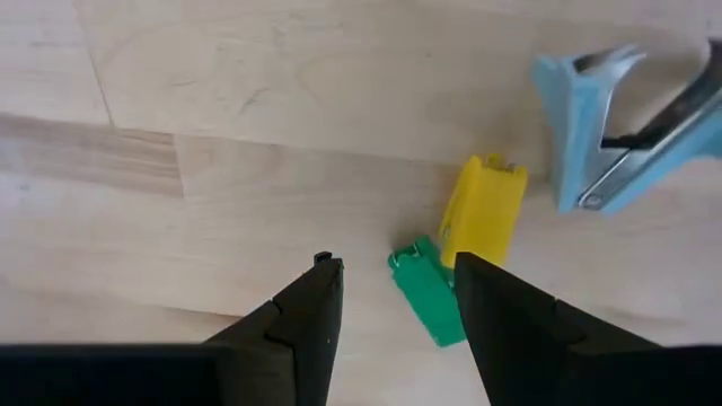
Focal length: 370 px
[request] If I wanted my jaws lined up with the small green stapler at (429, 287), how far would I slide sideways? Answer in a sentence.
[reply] My estimate is 13 mm right.
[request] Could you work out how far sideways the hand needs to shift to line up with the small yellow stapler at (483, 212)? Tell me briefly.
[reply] From here, 27 mm right.
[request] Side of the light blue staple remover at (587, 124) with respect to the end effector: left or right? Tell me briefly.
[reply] Right!
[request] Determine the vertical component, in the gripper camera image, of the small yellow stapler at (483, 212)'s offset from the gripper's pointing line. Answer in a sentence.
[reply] It's 14 mm up.
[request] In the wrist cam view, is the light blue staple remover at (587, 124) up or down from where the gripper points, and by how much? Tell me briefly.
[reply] 42 mm up.
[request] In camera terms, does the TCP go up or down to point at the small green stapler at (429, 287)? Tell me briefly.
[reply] Needs to go down.
